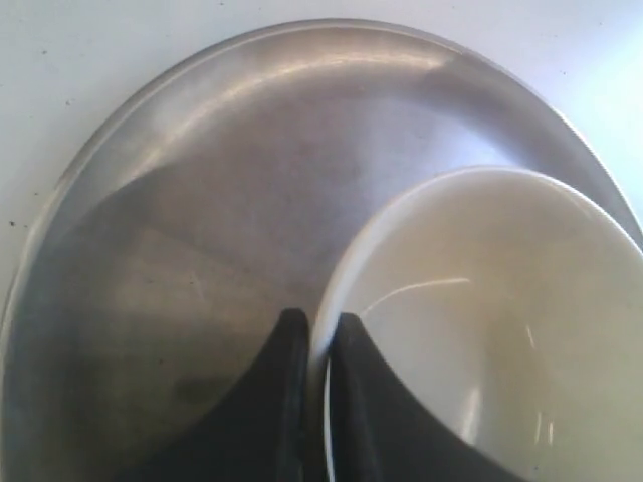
In this photo, of the cream-white bowl at column 481, row 302 and the spot at pixel column 18, row 353, the one closer to the camera is the spot at pixel column 18, row 353.
In this photo, of the tray at column 202, row 230 and the spot at pixel column 491, row 146, the one closer to the camera is the tray at column 202, row 230.
In this photo, of the spot at pixel column 397, row 428 and the spot at pixel column 293, row 198, the one closer to the camera is the spot at pixel column 397, row 428.
In this photo, of the spot at pixel column 520, row 364 and the spot at pixel column 552, row 144, the one closer to the camera is the spot at pixel column 520, row 364.
The estimated depth of the spot at pixel column 397, row 437 from the camera is 0.070 m.
